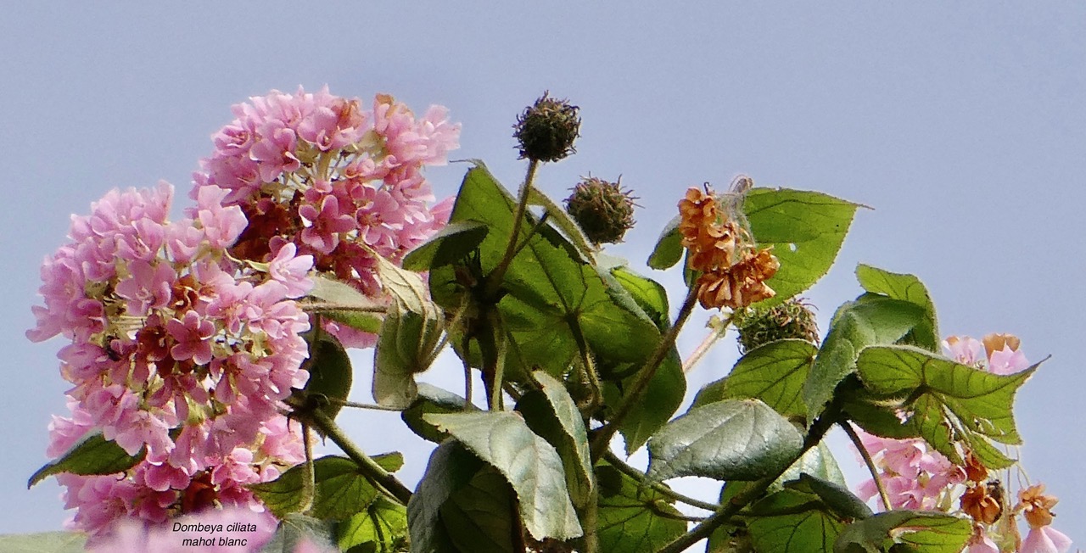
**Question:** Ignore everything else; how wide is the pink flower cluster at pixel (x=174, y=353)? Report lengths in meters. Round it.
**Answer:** 0.11 meters

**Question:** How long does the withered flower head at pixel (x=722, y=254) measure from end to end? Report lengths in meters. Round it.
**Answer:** 0.05 meters

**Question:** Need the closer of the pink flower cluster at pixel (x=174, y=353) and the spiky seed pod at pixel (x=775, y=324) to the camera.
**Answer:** the pink flower cluster

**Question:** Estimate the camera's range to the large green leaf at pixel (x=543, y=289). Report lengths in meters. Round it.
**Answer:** 0.65 meters

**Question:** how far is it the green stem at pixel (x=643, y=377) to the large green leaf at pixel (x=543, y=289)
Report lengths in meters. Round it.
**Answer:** 0.06 meters

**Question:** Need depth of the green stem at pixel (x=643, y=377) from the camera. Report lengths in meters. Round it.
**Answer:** 0.61 meters

